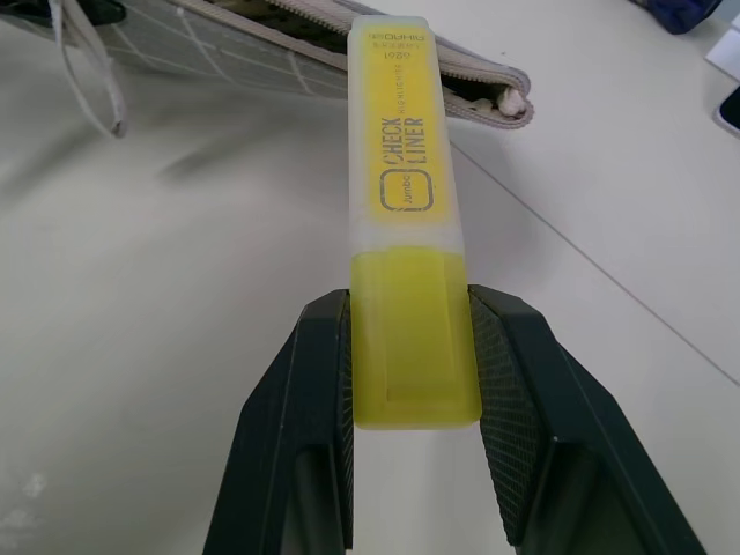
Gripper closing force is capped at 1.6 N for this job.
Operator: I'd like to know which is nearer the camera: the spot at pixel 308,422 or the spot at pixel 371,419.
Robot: the spot at pixel 308,422
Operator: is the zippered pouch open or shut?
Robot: It's open.
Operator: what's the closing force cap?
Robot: It's capped at 1.6 N.
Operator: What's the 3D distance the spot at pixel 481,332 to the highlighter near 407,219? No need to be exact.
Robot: about 31 mm
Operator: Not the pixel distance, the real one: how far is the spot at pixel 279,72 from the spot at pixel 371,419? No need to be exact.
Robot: about 146 mm
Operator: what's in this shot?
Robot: A gripper with two dark jaws holds a yellow highlighter above a pale surface, with a zippered pouch behind it.
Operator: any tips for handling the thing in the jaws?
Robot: Grip it just firmly enough that it doesn't slip, and avoid pulling the cap off.
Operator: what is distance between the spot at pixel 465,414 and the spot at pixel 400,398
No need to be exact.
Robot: about 12 mm
